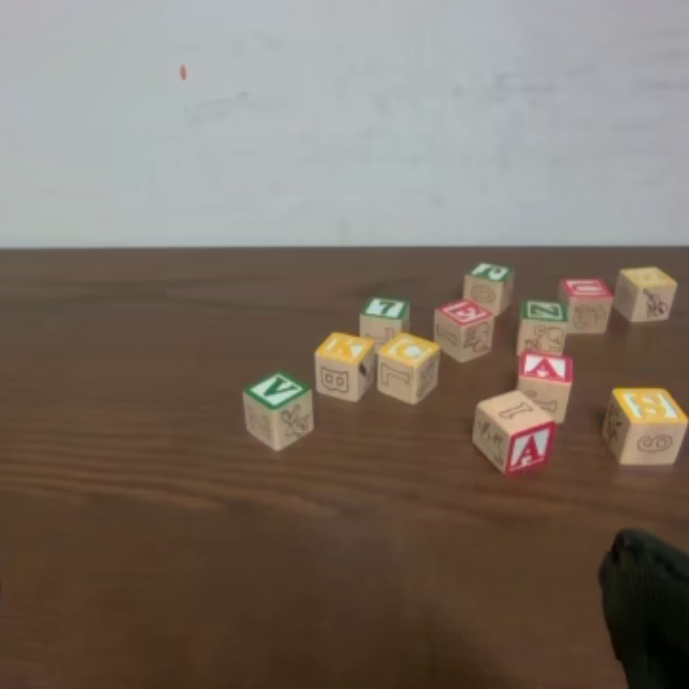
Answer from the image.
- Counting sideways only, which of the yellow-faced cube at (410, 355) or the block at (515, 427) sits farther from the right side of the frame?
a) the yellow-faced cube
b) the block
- a
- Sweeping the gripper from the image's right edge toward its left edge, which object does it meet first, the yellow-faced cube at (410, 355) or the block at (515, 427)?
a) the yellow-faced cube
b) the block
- b
